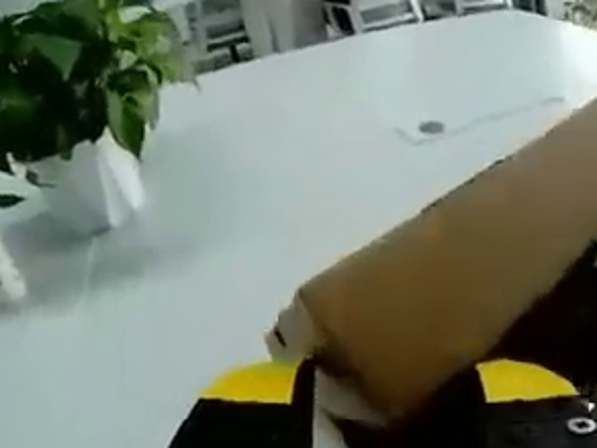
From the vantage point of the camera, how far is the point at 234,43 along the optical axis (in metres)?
2.954

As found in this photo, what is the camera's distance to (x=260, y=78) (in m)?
0.912

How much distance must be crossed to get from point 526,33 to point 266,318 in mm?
959

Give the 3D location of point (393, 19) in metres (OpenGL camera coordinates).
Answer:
(0.601, 1.368, -2.620)

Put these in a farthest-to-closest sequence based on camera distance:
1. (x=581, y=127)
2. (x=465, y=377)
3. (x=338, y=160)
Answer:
(x=338, y=160)
(x=581, y=127)
(x=465, y=377)

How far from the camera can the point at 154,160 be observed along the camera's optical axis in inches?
27.03

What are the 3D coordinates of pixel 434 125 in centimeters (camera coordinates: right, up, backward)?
(19.5, 14.2, -59.3)

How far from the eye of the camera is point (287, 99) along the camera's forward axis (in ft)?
2.574

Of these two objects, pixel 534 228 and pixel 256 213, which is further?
pixel 256 213

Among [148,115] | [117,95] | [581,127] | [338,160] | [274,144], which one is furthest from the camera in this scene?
[274,144]

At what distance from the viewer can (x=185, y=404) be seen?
325 mm

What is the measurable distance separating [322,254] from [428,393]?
341mm

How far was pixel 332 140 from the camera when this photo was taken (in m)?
0.615

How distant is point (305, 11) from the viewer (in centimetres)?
286.0

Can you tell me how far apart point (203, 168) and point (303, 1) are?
265.4cm

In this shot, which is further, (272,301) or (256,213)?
(256,213)

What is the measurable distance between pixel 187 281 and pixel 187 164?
0.258 meters

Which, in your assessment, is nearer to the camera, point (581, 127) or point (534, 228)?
point (534, 228)

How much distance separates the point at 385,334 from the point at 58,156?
1.510 ft

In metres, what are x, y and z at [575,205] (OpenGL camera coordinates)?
(0.087, 0.004, -0.117)

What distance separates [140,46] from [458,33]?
2.644 ft

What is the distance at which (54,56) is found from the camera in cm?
33.3

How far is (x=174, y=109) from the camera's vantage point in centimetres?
87.1
